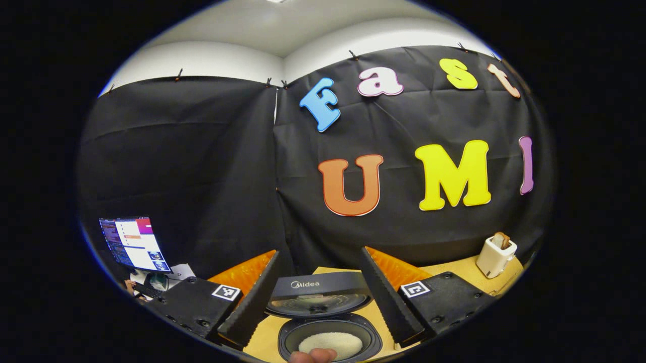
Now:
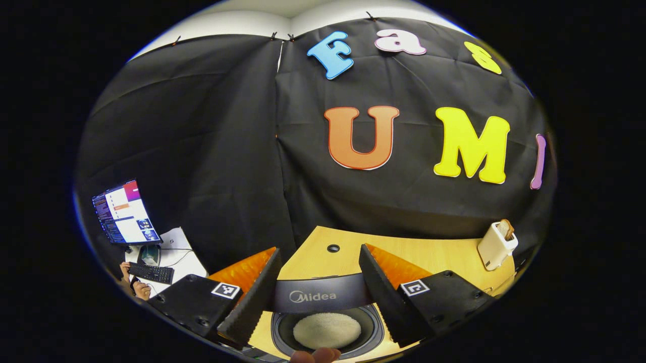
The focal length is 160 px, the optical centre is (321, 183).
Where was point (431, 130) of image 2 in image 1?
[413, 171]
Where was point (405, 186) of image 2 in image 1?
[396, 225]
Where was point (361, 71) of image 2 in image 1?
[347, 120]
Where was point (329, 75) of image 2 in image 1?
[320, 128]
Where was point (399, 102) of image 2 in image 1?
[382, 148]
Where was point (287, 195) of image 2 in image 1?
[289, 241]
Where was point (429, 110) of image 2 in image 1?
[409, 152]
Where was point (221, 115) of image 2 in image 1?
[226, 167]
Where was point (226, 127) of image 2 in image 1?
[231, 178]
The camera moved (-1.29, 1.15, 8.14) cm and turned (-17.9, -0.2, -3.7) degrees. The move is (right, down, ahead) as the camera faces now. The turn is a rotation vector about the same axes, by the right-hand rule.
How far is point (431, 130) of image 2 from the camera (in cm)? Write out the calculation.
Same point in image 1: (413, 171)
Lens distortion: too large to triangulate
Depth: about 43.1 cm
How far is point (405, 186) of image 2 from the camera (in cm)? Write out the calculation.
Same point in image 1: (396, 225)
Lens distortion: too large to triangulate
Depth: about 55.1 cm
